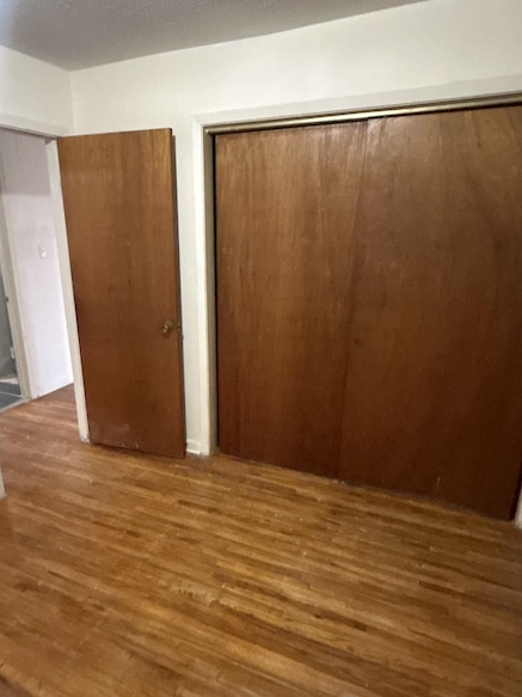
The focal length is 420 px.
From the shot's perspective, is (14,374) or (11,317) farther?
(14,374)

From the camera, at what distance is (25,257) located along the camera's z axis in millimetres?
3465

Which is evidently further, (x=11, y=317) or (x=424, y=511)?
(x=11, y=317)

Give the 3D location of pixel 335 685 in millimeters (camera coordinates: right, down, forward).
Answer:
(243, 1132, 1380)

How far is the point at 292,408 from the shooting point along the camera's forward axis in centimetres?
254

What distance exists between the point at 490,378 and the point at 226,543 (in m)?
1.52

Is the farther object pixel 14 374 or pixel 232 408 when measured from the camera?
pixel 14 374

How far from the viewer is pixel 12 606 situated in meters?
1.58

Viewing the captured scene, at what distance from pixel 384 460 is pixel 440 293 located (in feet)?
3.16

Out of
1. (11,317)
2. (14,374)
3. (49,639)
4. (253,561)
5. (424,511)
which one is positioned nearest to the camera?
(49,639)

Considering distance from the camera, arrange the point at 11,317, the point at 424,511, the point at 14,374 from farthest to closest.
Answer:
the point at 14,374 > the point at 11,317 > the point at 424,511

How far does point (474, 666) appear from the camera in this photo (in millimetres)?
1479

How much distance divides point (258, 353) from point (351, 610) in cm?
139

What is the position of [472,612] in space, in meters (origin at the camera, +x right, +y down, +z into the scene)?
(0.83, 1.05, 1.70)

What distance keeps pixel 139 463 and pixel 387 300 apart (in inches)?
71.2

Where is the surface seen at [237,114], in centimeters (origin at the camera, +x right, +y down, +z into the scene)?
(-13, -118, 217)

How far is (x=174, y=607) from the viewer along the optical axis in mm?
1621

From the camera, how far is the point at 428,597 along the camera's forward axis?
1.76 meters

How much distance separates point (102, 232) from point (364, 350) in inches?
65.2

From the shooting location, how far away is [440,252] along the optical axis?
208 cm

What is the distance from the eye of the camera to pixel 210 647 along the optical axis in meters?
1.47

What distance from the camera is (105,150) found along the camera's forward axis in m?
2.31

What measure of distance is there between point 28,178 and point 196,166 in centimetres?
201
